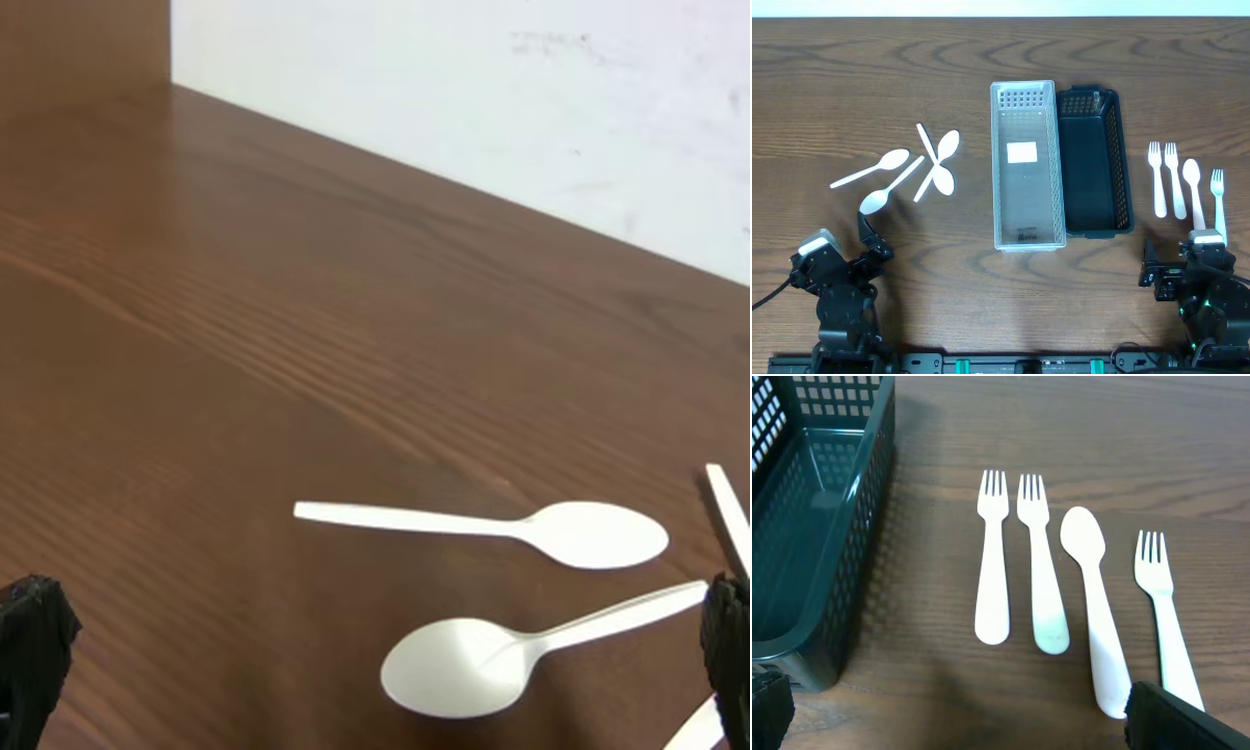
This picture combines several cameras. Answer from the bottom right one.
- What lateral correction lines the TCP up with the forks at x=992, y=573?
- right: 2.5cm
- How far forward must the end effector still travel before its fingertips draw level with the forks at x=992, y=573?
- approximately 16.5cm
